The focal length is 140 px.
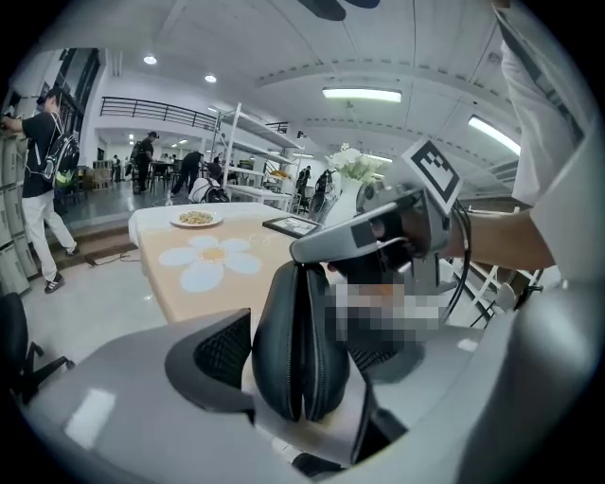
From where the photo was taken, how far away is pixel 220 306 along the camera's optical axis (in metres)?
0.149

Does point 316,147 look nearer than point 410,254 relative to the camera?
No

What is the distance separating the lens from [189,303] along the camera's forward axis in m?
0.136

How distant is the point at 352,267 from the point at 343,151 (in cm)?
37.1

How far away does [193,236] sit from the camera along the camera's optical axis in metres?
0.273

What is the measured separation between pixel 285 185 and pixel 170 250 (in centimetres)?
346.6

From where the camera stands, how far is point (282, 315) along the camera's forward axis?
8.2 cm

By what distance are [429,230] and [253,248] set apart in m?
0.293

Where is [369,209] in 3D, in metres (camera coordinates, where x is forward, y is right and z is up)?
(0.173, 0.087, 0.041)

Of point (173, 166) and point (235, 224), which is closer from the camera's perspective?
point (235, 224)

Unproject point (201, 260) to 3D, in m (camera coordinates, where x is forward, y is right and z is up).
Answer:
(0.211, -0.171, -0.033)

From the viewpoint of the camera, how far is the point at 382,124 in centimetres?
252.0

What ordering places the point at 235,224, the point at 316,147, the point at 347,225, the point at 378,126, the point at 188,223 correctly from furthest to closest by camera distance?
the point at 316,147, the point at 378,126, the point at 235,224, the point at 188,223, the point at 347,225

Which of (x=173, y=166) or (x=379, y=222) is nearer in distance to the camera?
(x=379, y=222)

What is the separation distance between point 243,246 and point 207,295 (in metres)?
0.149

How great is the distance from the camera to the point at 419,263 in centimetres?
12.0

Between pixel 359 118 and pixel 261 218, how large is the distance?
12.409ft

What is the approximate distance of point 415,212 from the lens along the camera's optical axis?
111mm

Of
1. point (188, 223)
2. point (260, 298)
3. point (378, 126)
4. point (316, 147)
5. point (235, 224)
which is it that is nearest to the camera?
point (260, 298)

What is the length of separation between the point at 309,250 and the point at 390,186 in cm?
11.8

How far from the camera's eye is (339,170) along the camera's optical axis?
39.4 cm

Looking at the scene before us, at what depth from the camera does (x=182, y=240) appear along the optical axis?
24.7cm

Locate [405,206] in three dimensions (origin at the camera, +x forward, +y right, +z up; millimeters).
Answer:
(113, 95, 33)
